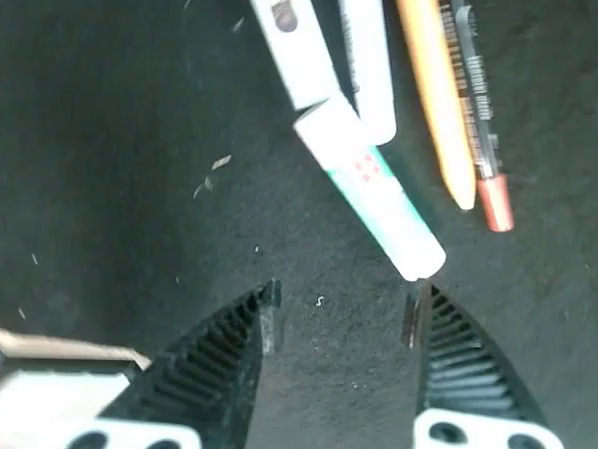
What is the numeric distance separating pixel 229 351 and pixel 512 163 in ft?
0.492

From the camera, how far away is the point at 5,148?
17.9cm

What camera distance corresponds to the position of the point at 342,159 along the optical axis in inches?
6.64

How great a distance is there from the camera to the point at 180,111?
0.582 feet

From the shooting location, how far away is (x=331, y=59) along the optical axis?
173 mm

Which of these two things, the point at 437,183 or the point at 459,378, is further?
the point at 437,183

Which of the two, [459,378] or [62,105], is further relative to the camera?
[62,105]

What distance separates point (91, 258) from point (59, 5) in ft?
0.323

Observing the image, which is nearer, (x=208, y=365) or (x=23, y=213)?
(x=208, y=365)

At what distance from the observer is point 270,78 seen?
0.573 ft

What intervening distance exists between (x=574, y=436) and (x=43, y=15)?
32.7cm

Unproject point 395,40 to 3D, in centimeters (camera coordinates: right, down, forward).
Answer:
(3.7, -7.0, 17.2)

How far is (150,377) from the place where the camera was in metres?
0.092

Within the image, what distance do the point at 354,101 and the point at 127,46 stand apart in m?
0.087

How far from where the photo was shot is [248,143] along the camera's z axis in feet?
0.599

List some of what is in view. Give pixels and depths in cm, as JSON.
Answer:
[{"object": "white pen", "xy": [367, 55], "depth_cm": 16.5}, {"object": "orange pen", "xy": [432, 85], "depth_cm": 16.9}, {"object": "white-and-green tube", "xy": [369, 191], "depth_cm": 17.2}, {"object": "black pen", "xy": [474, 96], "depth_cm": 17.1}]

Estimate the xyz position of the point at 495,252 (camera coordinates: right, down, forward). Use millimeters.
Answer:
(91, 13, 205)

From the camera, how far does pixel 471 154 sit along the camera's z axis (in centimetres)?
18.1
